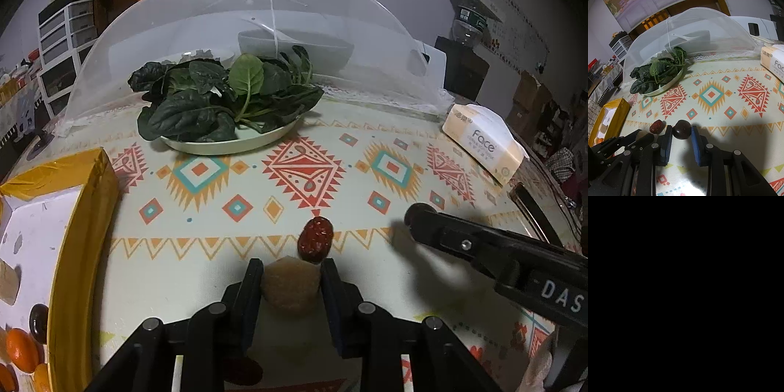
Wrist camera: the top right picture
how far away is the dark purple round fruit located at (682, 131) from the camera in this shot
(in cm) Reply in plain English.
From the lens, the dark purple round fruit located at (682, 131) is about 11.2 centimeters away.

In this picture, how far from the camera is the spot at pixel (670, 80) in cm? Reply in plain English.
The distance from the camera to the spot at pixel (670, 80) comes out to 23.5 centimeters.

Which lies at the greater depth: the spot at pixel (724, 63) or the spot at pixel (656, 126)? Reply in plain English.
Ranking the spot at pixel (724, 63) and the spot at pixel (656, 126) by depth, the farther comes out as the spot at pixel (724, 63).

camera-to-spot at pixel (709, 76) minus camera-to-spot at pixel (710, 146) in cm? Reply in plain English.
Depth-wise, the spot at pixel (709, 76) exceeds the spot at pixel (710, 146) by 15.1 centimeters.

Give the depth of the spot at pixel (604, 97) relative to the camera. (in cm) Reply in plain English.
The camera sees the spot at pixel (604, 97) at a depth of 101.5 centimeters.

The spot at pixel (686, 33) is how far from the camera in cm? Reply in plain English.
The spot at pixel (686, 33) appears at a camera distance of 33.7 centimeters.

